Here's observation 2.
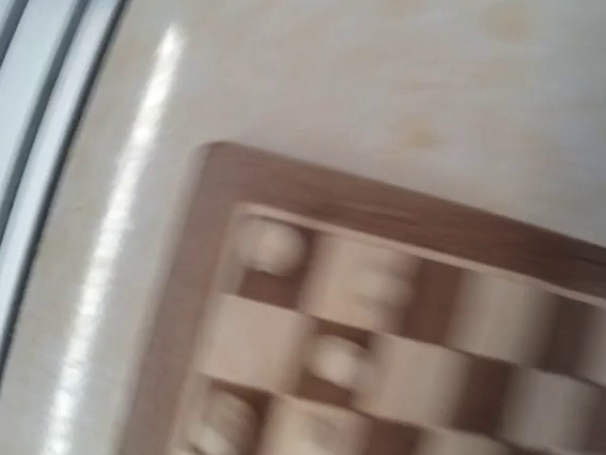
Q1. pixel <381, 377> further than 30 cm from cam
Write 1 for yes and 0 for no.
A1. 0

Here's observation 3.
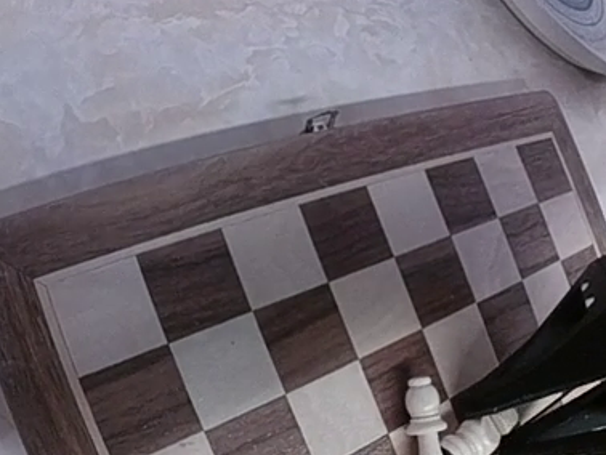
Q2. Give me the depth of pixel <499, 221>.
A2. 24.3 cm.

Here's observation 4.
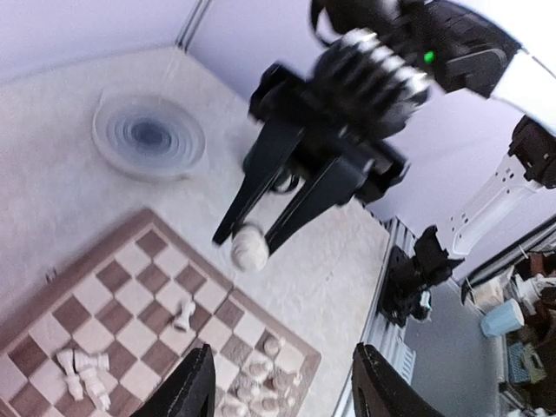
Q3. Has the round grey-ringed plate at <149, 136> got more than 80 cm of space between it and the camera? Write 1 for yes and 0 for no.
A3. 0

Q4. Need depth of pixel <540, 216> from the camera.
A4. 56.9 cm.

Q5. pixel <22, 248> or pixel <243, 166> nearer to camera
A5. Pixel <22, 248>.

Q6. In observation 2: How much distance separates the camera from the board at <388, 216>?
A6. 20.3 cm.

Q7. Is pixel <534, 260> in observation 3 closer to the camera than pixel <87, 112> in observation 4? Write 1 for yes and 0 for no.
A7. 1

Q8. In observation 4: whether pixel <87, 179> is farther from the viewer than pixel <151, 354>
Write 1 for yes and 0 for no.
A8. 1

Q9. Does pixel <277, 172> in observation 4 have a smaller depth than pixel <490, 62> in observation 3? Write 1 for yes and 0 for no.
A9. 1

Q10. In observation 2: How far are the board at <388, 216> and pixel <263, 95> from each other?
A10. 7.5 cm.

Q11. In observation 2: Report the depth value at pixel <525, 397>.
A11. 20.0 cm.

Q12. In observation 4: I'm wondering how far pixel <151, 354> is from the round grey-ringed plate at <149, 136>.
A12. 32.0 cm.

